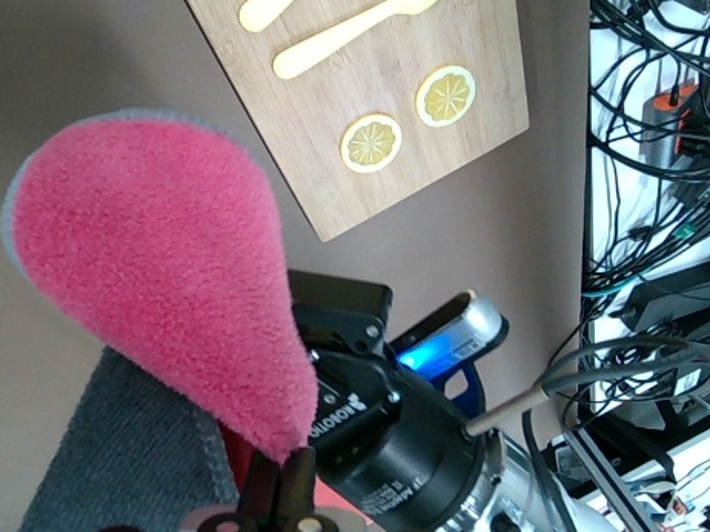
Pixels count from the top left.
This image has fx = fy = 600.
additional distance the pink cloth at (154, 259) beyond the spot at (254, 505) - 2.8 cm
deeper object, the spot at (686, 299) vs the spot at (225, 280) - the spot at (686, 299)
closer to viewer the spot at (544, 428) vs the spot at (348, 345) - the spot at (348, 345)
camera depth of the spot at (606, 34) - 58.7 cm
est. distance the pink cloth at (154, 259) to the spot at (337, 53) - 35.5 cm
distance between the spot at (606, 34) and the spot at (254, 505) - 59.8 cm
